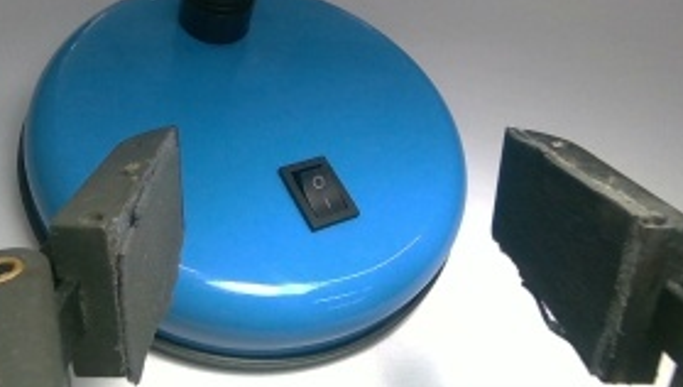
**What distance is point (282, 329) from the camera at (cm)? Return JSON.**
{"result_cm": 13.2}

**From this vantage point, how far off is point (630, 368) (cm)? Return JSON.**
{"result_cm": 8.2}

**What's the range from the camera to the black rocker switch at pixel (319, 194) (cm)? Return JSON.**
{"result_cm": 14.5}

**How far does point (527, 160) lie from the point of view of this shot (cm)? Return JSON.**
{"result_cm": 9.7}

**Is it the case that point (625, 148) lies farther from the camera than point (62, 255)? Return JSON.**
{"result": true}

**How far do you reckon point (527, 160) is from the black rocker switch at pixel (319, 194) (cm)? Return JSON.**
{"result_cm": 6.2}

